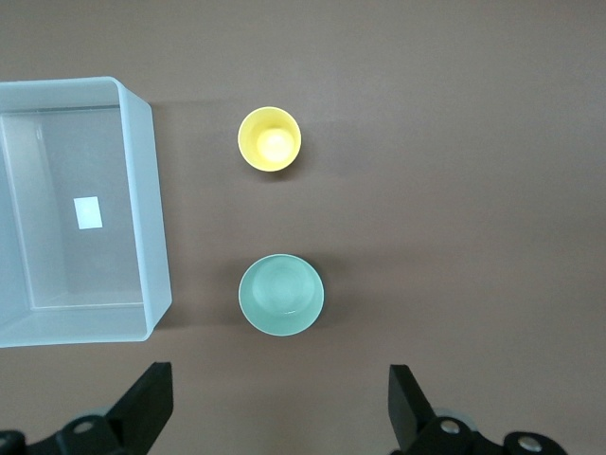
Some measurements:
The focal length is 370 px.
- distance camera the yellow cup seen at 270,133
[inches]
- 20.6 in
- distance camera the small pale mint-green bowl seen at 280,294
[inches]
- 22.1 in
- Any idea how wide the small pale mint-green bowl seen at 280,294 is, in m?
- 0.123 m
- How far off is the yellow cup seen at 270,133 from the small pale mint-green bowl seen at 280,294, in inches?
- 9.4 in
